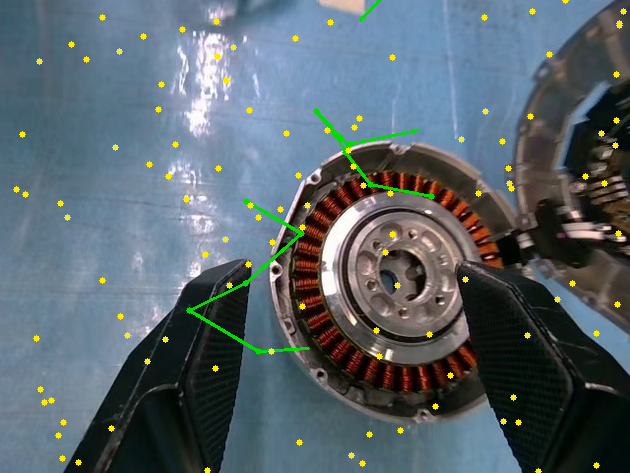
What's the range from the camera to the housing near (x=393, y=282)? Close to 14.3 centimeters.
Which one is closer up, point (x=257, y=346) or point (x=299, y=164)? Point (x=257, y=346), it seems.
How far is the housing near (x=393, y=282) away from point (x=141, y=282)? My estimate is 9.2 centimeters.
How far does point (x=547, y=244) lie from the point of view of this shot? 12.7 centimeters or so.
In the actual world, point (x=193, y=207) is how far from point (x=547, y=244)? It comes to 12.7 centimeters.
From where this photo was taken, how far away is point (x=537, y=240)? Roughly 13.0 centimeters.
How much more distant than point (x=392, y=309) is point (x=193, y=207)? The gap is 2.4 centimeters.
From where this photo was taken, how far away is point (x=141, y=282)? About 14.1 centimeters.
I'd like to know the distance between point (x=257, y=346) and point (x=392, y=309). 5.1 centimeters or so.
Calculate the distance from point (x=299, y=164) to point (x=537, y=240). Roughly 9.4 centimeters.
